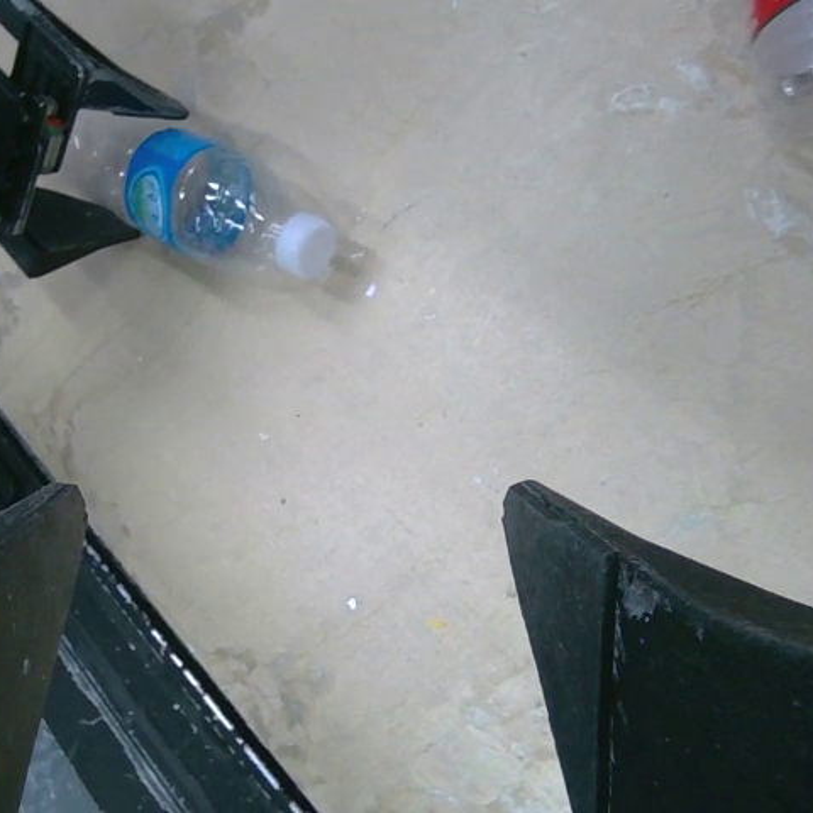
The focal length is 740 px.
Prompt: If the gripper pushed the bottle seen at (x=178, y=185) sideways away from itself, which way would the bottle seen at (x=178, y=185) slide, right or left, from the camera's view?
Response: Left

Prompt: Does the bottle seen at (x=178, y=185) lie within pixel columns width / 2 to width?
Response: No

